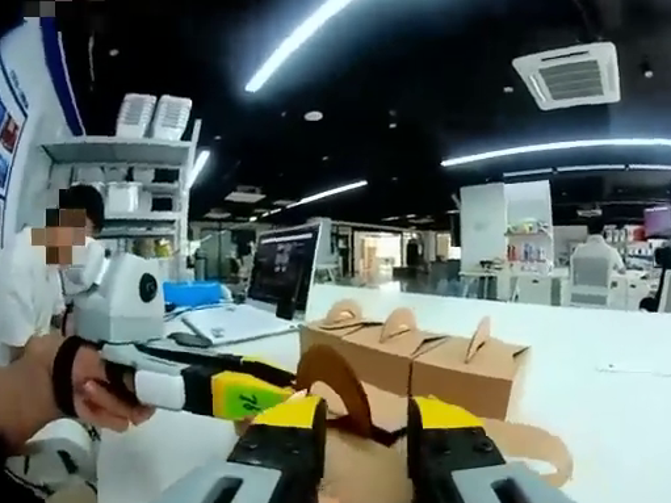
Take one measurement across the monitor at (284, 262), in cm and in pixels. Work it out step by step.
True size ≈ 23.7 cm
Endpoints: (275, 308), (291, 227)
Size in the image = √((291 - 275)² + (308 - 227)²) = 83 px
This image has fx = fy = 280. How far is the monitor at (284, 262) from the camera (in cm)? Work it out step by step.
Depth = focal length × true size / size in the image = 280 × 23.7 / 83 = 80.0 cm
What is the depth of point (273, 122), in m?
3.076
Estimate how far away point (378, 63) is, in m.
2.007
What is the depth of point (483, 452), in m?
0.061
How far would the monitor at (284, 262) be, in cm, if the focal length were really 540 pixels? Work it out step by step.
Depth = focal length × true size / size in the image = 540 × 23.7 / 83 = 154.2 cm
